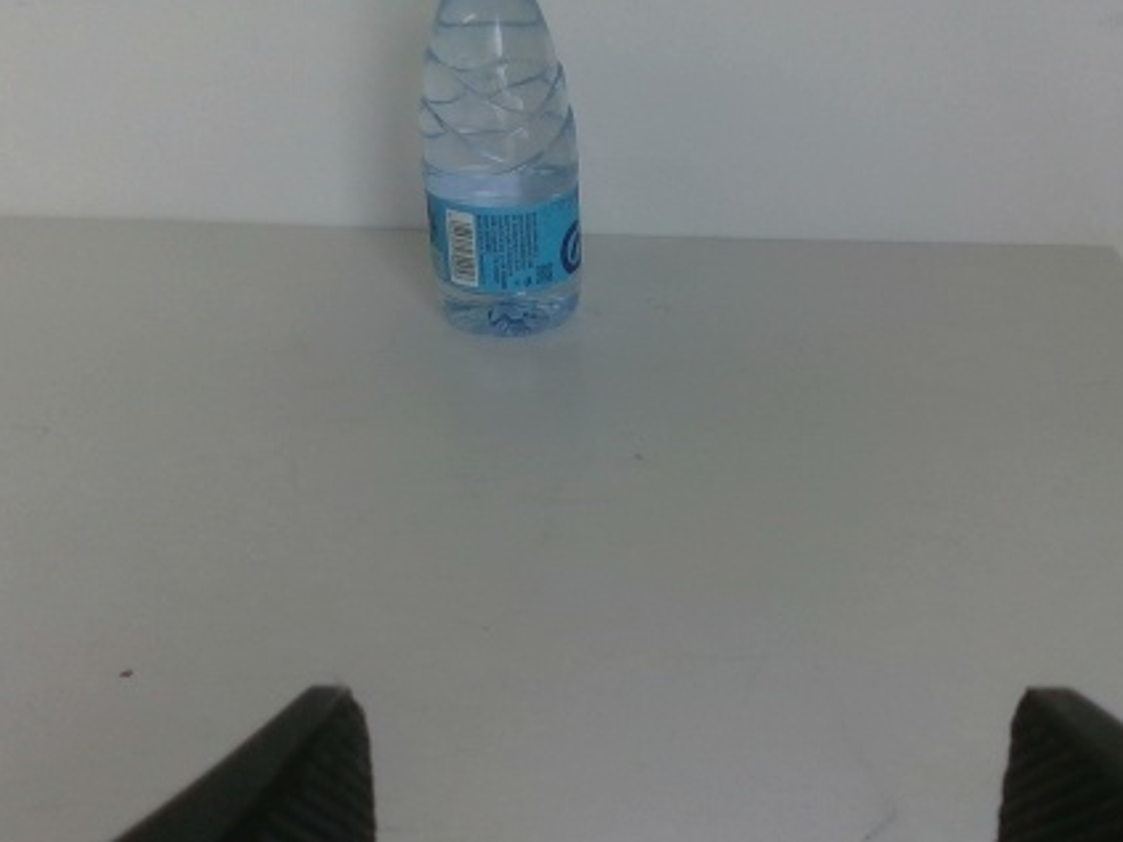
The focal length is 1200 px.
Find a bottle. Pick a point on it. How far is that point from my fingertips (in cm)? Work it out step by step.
Where the fingertips would meet: pixel (685, 776), depth: about 11.9 cm
Bottle: pixel (497, 118), depth: about 48.7 cm
Ahead = object depth - fingertip depth = 48.7 - 11.9 = 36.8 cm
Right of the fingertips: about -5.4 cm
Down from the fingertips: about -16.8 cm
Distance = sqrt(ahead^2 + right^2 + down^2) = sqrt(36.8^2 + (-5.4)^2 + (-16.8)^2) = 40.8 cm
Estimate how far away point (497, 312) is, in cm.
52.6
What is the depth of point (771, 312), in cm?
57.2
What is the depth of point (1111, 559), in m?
0.397
